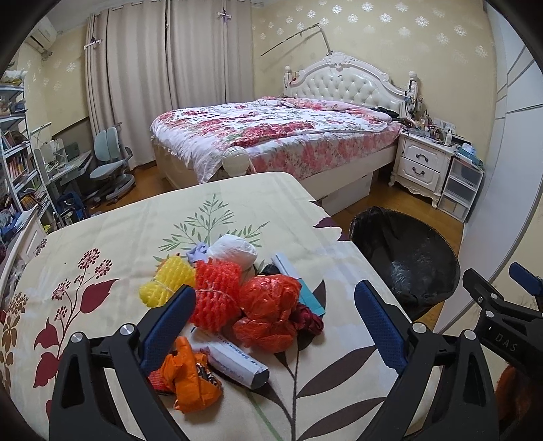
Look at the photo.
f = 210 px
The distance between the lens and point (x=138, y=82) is 172.8 cm.
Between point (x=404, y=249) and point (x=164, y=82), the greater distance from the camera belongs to point (x=164, y=82).
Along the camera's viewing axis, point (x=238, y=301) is 17.5 cm out.
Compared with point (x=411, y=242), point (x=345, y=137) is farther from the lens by 57.4 cm.
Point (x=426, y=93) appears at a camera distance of 131.7 cm.
